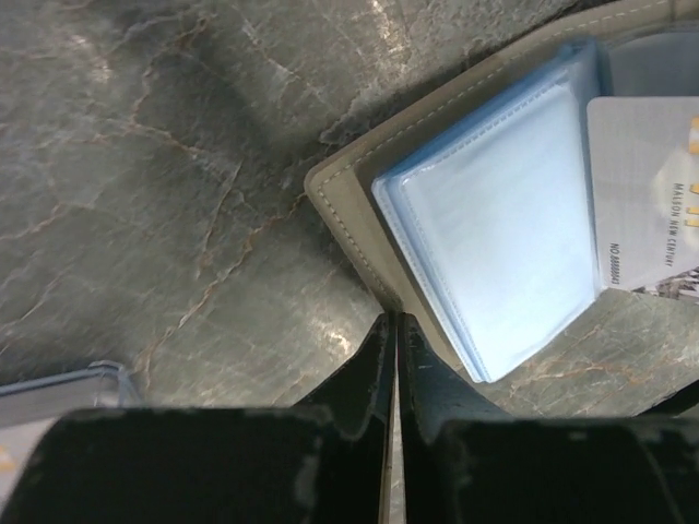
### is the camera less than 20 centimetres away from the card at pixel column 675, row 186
Yep.

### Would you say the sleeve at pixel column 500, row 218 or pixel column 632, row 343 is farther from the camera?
Pixel column 632, row 343.

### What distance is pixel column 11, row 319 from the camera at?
Approx. 13.0 centimetres.

